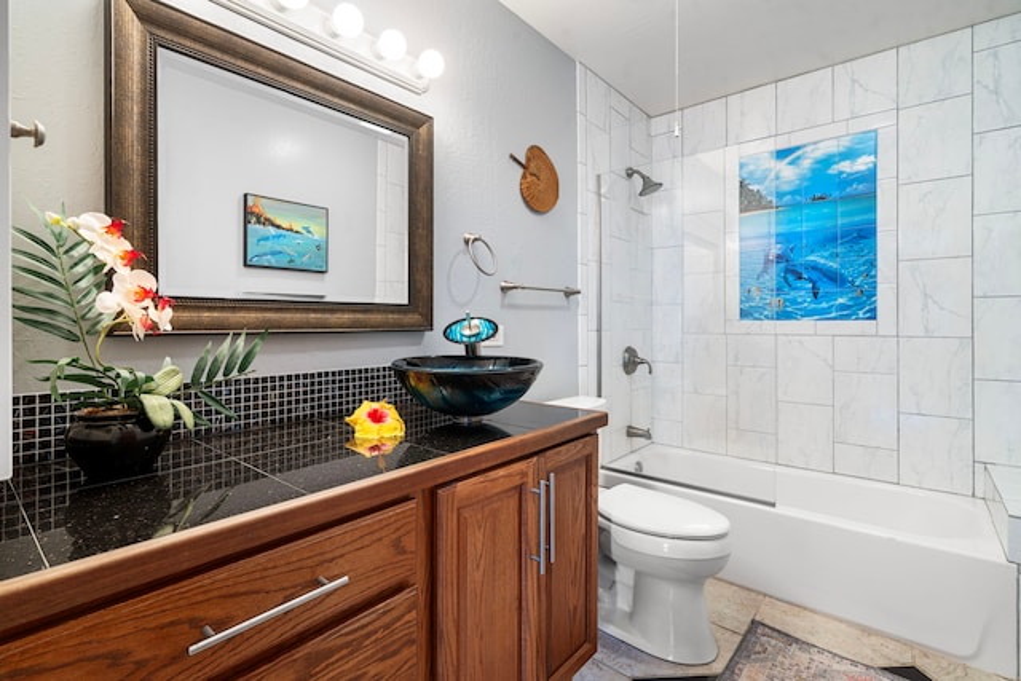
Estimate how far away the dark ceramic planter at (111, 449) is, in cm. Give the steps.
Opposite edges: (64, 439), (169, 439)
Actual size ~ 17.4 cm
Size in the image = 169 - 64 = 105 px
Focal length ~ 490 px
Distance from the camera = focal length * actual size / size in the image = 490 * 17.4 / 105 = 81.2 cm
